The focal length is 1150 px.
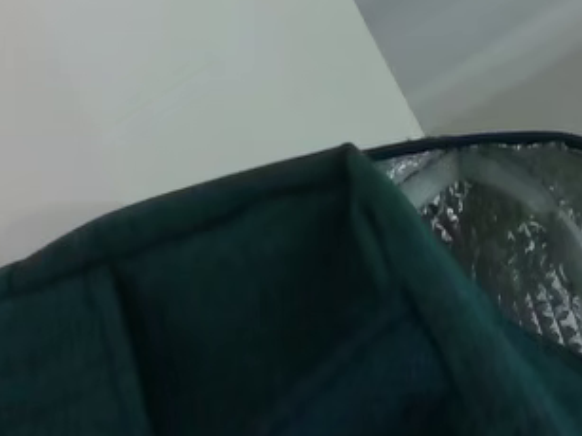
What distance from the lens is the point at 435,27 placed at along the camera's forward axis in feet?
3.649

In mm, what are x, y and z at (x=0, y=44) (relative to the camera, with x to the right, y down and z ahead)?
(-108, -65, 435)

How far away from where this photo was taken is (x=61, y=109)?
0.448 m

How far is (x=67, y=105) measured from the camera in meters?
0.453

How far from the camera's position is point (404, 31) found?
3.548 ft

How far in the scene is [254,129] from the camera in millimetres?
595

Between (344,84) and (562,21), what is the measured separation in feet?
2.080

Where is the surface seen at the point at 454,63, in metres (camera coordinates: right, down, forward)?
(0.185, -0.176, 1.298)

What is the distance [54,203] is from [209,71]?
187mm

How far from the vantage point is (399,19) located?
104.3cm

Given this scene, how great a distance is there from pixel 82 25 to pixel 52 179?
0.328 feet

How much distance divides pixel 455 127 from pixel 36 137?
1113 mm

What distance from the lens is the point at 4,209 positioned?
1.277 ft

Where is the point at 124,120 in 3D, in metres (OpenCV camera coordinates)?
(-0.070, -0.041, 0.485)

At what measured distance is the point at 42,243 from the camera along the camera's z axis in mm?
397

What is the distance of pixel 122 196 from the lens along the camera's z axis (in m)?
0.455
